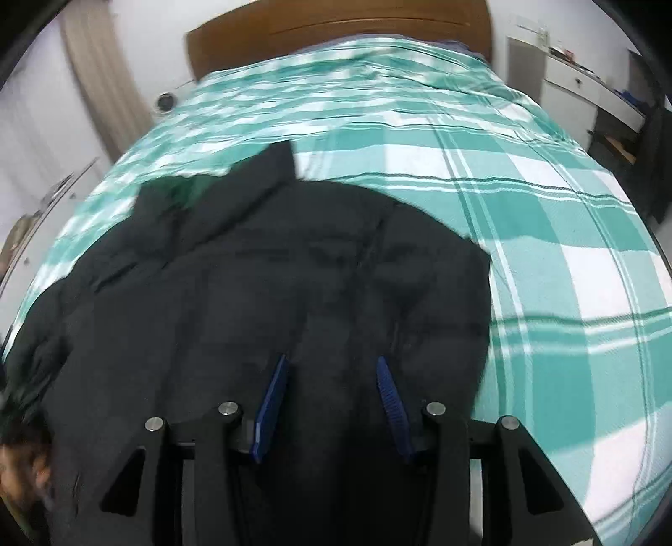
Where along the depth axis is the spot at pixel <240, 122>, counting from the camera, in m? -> 0.516m
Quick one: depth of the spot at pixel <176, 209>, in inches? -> 9.3in
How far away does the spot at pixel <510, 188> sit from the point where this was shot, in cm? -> 22.2cm
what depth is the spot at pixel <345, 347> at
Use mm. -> 124mm
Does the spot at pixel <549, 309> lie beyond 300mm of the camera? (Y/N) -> N
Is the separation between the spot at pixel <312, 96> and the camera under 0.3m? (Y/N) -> N
